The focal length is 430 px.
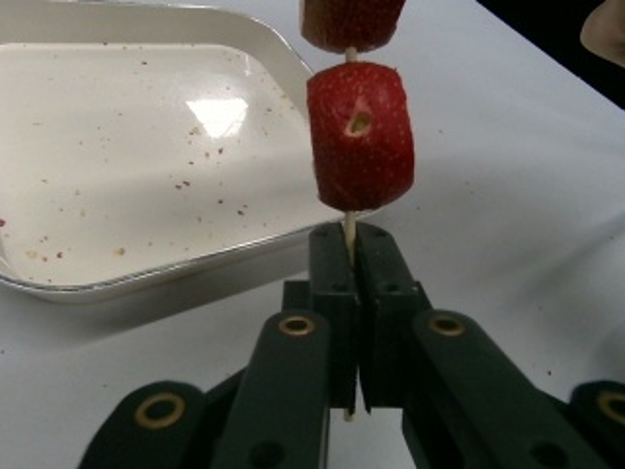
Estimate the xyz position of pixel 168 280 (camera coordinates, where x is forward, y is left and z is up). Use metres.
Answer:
(0.129, 0.044, -0.014)

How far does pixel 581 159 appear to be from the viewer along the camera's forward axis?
0.29 m

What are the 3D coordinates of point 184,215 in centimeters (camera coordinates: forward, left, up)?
(15.1, 4.6, 0.7)

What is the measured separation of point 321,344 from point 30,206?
11.8 cm

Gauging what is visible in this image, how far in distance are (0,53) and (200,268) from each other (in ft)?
0.45

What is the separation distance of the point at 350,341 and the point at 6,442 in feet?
0.28

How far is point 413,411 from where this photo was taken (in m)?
0.07

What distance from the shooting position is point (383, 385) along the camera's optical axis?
0.08 m

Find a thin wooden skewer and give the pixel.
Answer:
[350, 227]

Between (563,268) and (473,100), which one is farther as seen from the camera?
(473,100)

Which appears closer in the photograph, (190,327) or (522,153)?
(190,327)

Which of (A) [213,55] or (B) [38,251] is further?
(A) [213,55]

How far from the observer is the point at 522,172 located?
25.5 cm

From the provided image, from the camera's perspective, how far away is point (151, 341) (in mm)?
122

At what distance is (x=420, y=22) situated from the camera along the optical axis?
1.212ft

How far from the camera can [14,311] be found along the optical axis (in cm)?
11.5

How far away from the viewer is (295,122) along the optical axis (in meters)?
0.21

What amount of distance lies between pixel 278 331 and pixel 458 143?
217 mm
